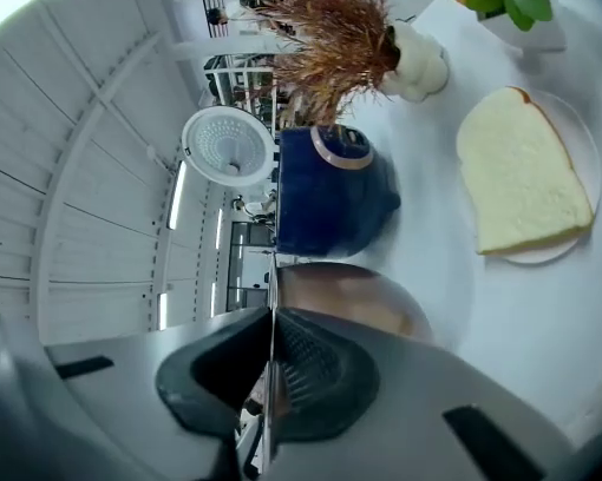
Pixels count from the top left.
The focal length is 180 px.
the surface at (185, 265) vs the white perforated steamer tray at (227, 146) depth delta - 295 cm
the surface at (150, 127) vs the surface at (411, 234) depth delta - 146 cm
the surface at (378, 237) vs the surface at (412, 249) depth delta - 10 cm
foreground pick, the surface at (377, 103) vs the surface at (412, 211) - the surface at (412, 211)
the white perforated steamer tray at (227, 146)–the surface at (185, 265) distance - 383 cm
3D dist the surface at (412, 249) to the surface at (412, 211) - 6 cm
